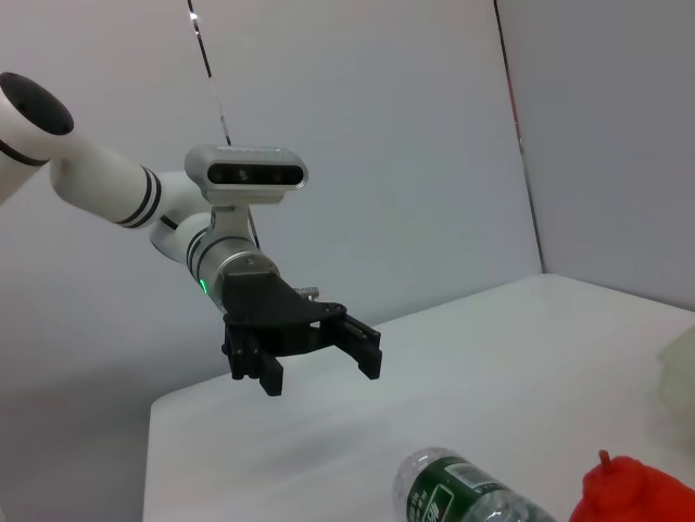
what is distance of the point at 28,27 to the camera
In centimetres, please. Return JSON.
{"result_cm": 78.3}
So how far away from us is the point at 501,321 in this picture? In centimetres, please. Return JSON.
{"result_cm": 84.3}
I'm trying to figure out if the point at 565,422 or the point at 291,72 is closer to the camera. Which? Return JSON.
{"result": "point at 565,422"}
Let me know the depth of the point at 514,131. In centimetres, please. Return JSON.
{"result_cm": 95.5}
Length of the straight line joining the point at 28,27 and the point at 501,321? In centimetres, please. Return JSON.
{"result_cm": 67.5}
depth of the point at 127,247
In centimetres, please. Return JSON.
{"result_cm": 85.5}
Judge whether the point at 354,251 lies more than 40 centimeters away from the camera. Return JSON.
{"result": true}
